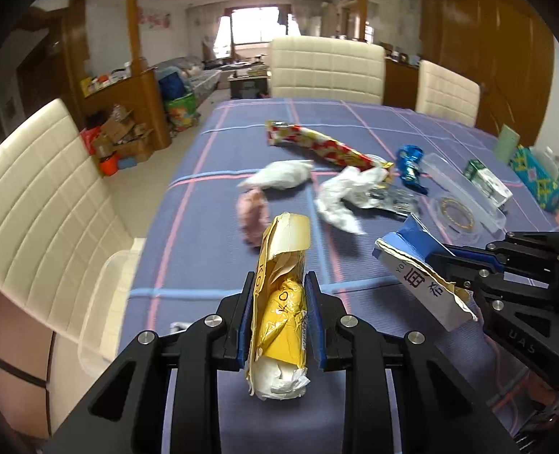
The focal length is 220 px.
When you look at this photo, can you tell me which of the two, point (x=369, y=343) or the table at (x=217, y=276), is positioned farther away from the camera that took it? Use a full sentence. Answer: Of point (x=369, y=343) and the table at (x=217, y=276), the one with the larger depth is the table at (x=217, y=276).
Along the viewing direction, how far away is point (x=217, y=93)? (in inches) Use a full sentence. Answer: The z-distance from the camera to point (x=217, y=93) is 135.1 in.
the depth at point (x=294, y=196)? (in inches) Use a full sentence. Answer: From the viewpoint of this photo, point (x=294, y=196) is 10.0 in away.
